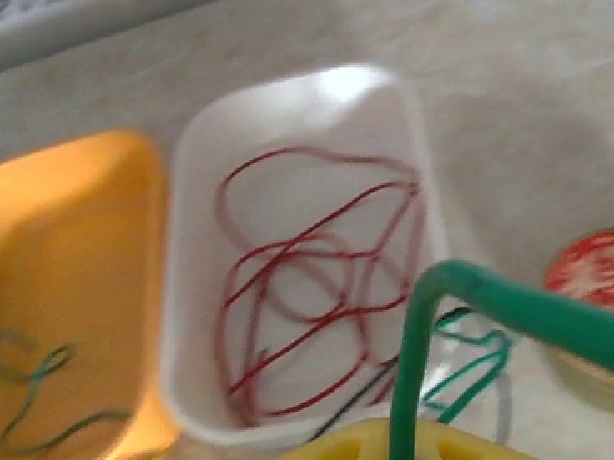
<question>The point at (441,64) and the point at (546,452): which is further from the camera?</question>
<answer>The point at (441,64) is deeper.</answer>
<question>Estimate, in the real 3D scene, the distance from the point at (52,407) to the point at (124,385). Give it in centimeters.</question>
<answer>Around 5.1 cm, point to point.</answer>
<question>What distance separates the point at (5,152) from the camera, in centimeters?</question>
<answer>The point at (5,152) sits about 61.1 cm away.</answer>
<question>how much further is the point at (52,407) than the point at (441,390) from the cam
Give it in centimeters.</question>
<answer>Around 8.2 cm, I think.</answer>
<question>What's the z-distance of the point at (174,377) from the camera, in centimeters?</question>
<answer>It's roughly 36.8 cm from the lens.</answer>
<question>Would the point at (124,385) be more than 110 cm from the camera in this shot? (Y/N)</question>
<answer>N.</answer>
